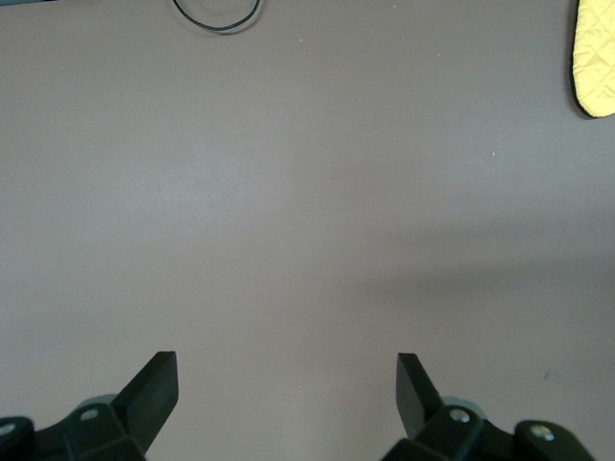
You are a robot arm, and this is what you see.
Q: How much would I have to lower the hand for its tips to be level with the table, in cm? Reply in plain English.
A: The tips are 45.4cm up.
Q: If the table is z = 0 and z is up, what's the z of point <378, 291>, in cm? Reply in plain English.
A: It's 0.0cm up.
